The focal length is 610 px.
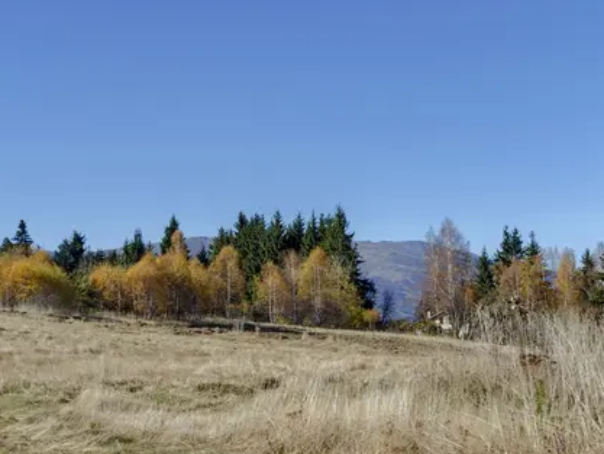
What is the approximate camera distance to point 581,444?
15.0ft

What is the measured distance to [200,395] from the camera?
1154cm

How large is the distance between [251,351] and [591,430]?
23418 millimetres

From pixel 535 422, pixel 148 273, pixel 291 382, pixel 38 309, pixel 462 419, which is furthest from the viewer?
pixel 148 273

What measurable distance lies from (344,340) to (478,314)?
35.0 metres

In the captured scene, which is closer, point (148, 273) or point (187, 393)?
point (187, 393)

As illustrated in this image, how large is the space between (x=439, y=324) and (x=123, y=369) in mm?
9133

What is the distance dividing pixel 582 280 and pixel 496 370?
194ft

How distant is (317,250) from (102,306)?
27326 mm

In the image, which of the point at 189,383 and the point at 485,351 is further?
the point at 189,383

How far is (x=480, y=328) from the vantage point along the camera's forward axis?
24.6ft

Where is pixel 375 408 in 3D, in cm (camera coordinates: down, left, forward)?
(193, -78, 650)

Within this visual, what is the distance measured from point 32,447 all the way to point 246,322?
49.8m

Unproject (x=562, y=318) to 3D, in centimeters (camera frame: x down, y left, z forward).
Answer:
(115, -325, 777)

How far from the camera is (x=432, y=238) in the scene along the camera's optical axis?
243 feet

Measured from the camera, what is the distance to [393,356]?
88.1ft

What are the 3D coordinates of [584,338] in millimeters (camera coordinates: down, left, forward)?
(1143, -2875, 6356)

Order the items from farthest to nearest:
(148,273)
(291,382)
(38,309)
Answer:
(148,273) > (38,309) > (291,382)

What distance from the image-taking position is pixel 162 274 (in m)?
66.8

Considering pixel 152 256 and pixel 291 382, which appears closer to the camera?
pixel 291 382

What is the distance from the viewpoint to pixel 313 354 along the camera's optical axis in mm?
27811

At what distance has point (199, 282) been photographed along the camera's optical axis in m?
71.5

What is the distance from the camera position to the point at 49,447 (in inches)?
232
